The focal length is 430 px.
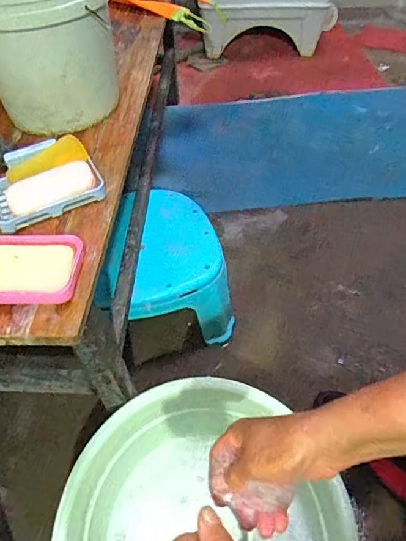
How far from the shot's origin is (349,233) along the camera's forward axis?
1.03 meters

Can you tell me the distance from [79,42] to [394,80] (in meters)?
1.36

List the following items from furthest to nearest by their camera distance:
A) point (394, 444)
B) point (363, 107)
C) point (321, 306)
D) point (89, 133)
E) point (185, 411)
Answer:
point (363, 107) > point (321, 306) > point (185, 411) > point (89, 133) > point (394, 444)

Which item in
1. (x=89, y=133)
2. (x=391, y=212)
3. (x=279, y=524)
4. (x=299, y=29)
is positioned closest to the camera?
(x=279, y=524)

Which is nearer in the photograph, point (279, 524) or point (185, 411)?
point (279, 524)

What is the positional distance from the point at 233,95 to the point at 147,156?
2.342ft

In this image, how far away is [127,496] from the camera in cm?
71.5

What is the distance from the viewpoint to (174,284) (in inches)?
29.69

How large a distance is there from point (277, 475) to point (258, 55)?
1509mm

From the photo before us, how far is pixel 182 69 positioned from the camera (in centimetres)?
142.3

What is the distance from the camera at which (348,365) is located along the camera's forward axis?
2.763 ft

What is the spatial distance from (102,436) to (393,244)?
737mm

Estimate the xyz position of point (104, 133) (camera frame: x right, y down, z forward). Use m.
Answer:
(-0.141, -0.198, 0.595)

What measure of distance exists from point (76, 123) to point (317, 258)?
629 millimetres

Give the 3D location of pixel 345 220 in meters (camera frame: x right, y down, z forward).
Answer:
(0.347, -0.127, 1.050)

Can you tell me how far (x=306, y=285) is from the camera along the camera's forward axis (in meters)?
0.95

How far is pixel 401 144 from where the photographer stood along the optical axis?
1.22 metres

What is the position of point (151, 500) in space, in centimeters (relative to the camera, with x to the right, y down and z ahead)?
(-7.8, 34.3, 70.7)

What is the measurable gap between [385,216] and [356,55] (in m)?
0.80

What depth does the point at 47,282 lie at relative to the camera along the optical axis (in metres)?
0.40

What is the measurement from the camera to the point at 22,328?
0.41m

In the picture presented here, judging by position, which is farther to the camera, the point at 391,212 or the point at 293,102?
the point at 293,102

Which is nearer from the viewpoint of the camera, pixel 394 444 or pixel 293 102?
pixel 394 444
